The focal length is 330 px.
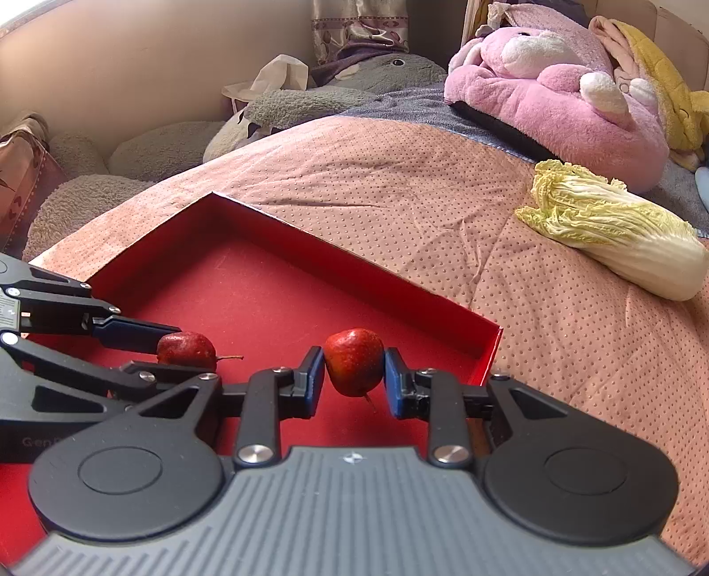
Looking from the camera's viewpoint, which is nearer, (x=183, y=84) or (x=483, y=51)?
(x=483, y=51)

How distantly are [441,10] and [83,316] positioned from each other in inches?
64.35

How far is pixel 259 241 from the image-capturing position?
0.247 metres

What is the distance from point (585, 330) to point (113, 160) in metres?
1.120

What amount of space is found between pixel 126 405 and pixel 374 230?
0.218m

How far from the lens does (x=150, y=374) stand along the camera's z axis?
0.382 feet

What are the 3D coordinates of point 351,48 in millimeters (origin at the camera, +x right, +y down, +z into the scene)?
(-10, -868, 1040)

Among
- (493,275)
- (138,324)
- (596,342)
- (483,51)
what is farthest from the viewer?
(483,51)

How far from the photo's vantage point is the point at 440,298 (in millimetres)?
185

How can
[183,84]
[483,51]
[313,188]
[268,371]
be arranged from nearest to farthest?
[268,371]
[313,188]
[483,51]
[183,84]

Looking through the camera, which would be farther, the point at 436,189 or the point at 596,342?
the point at 436,189

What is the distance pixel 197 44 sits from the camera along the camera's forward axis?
858mm

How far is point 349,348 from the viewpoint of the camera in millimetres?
131

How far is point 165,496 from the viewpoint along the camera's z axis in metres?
0.038

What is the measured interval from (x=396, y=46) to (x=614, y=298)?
48.33 inches

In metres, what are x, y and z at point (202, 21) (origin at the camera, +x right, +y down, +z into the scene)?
(-0.536, -0.905, 0.811)

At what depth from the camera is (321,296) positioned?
0.219 meters

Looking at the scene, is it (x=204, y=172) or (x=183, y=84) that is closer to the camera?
(x=204, y=172)

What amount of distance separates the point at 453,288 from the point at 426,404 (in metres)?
0.146

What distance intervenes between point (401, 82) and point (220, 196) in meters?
0.952

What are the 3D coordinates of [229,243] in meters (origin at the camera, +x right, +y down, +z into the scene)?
(-0.099, -0.028, 0.251)

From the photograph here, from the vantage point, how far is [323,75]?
107.7 cm

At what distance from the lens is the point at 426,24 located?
1127 millimetres
